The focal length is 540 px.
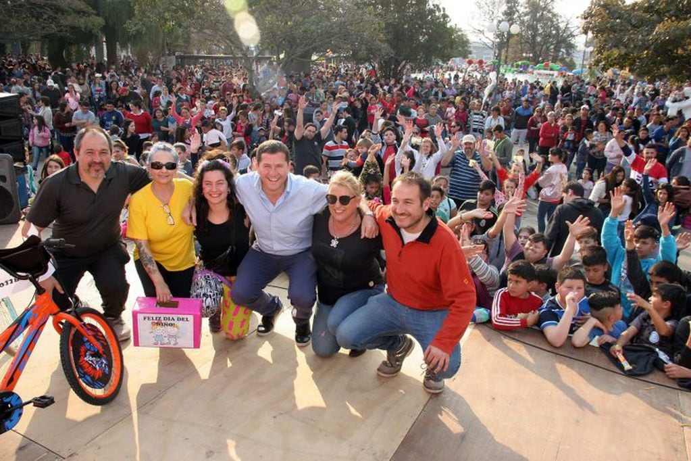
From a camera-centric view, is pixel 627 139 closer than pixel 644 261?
No

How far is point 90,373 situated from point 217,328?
1.17 m

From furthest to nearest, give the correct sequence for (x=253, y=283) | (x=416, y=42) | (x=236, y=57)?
(x=416, y=42), (x=236, y=57), (x=253, y=283)

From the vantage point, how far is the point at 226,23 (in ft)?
66.7

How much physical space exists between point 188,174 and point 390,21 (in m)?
23.4

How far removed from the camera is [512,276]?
4.32 meters

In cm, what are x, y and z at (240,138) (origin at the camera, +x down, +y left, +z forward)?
(-174, 198, 1016)

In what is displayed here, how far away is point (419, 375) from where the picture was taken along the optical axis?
388 centimetres

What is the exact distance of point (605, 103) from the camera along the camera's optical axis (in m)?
22.0

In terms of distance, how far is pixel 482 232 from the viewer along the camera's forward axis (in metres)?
6.17

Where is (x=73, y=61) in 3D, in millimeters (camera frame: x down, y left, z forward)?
(-9827, 15833, 31469)

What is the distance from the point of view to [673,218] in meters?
7.66

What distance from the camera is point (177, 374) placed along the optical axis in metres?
3.81

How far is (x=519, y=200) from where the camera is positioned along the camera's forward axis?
15.7 ft

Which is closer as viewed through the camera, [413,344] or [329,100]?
[413,344]

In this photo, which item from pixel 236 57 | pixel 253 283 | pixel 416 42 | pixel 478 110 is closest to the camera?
pixel 253 283

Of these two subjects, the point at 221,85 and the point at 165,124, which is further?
the point at 221,85

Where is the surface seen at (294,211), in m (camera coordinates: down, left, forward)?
(-0.14, 0.37, 3.92)

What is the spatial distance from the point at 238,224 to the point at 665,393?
3299mm

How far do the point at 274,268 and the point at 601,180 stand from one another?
599 cm

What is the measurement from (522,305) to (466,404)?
4.15 ft

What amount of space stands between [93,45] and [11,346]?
1331 inches

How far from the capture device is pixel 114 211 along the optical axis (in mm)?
4109
